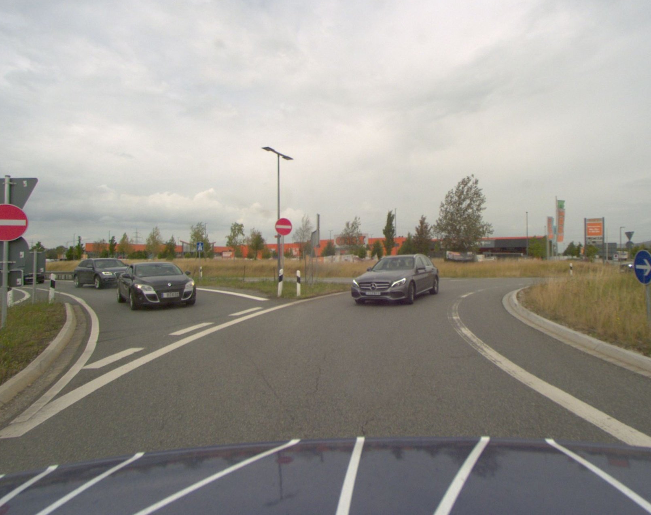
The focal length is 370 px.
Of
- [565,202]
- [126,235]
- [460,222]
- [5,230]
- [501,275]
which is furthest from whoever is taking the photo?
[126,235]

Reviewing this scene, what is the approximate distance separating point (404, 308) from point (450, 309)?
1.30m

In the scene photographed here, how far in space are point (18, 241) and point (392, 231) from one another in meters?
39.0

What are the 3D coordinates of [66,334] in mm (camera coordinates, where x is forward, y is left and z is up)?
(8263, 5310, -1594)

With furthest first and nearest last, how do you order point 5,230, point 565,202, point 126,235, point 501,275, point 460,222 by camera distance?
1. point 126,235
2. point 565,202
3. point 460,222
4. point 501,275
5. point 5,230

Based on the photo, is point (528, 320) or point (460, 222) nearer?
point (528, 320)

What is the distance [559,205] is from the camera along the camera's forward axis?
47376 mm

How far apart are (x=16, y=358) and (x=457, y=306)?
31.6 ft

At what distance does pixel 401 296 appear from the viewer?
408 inches

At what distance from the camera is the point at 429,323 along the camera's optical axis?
802 cm

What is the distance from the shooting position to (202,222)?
5627 centimetres

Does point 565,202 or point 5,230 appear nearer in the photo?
point 5,230

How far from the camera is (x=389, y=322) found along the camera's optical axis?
853 centimetres

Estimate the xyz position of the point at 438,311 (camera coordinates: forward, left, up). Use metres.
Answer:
(9.62, -3.07, -1.43)

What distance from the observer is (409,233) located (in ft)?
188

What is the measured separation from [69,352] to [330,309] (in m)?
6.08

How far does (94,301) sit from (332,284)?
10834 millimetres

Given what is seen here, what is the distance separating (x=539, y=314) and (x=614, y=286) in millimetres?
4170

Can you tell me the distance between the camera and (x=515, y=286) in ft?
55.7

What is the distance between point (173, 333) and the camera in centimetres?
852

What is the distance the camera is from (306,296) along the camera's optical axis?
14.0m

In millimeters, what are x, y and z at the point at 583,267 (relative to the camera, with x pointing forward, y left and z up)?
(31043, -23351, -923)

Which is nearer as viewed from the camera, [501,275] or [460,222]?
[501,275]
